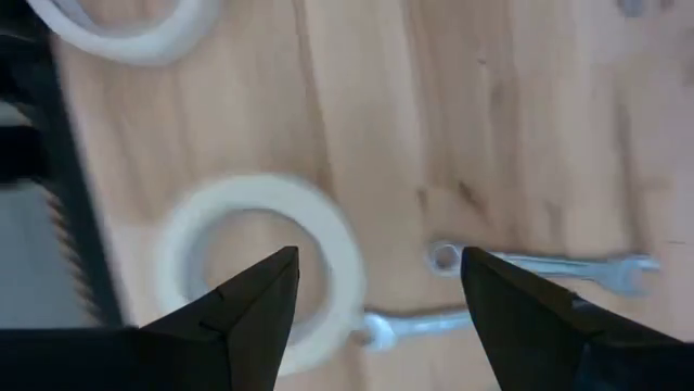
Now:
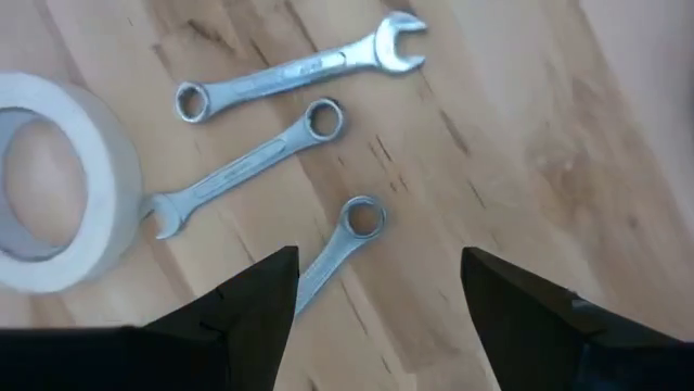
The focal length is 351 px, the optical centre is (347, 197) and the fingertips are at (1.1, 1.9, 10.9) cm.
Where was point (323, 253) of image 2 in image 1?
out of view
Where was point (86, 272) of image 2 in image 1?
[313, 363]
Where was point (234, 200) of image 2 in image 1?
[446, 340]
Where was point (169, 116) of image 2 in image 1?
[412, 254]
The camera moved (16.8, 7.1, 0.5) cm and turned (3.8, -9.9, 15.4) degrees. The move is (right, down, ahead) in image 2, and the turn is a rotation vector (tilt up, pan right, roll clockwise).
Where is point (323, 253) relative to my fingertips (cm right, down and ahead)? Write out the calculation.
In image 1: out of view, so can't triangulate
Depth ≈ 17.0 cm
Right of the camera = (x − centre x) × depth / focal length = (323 − 347) × 17.0 / 351 = -1.2 cm
Down from the camera = (y − centre y) × depth / focal length = (253 − 197) × 17.0 / 351 = 2.7 cm
From the fingertips = (right, down, depth) − fingertips = (-1.2, 2.7, 17.0) − (1.1, 1.9, 10.9) = (-2.3, 0.8, 6.1) cm
If I closed now, would that point be between the fingertips? no
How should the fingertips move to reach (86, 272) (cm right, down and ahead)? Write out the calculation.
In image 1: (313, 363)
Lens distortion: small
Corrected for the turn = (313, 363) rotated by (-3.8, 9.9, -15.4) degrees = (424, 389)
Disparity in x = 424 − 86 = 338 px
Pixels from centre = 424 − 347 = 77 px
Depth = (focal length × move right − pixels from centre × move ahead) / disparity = (351 × 16.8 − 77 × 0.5) / 338 = (5896.8 − 38.5) / 338 = 5858.3 / 338 = 17.3 cm
Right of the camera ≈ -13.1 cm
Down from the camera ≈ 3.7 cm
From the fingertips = (right, down, depth) − fingertips = (-13.1, 3.7, 17.3) − (1.1, 1.9, 10.9) = (-14.2, 1.8, 6.4) cm
If I closed now, would that point be between the fingertips? no
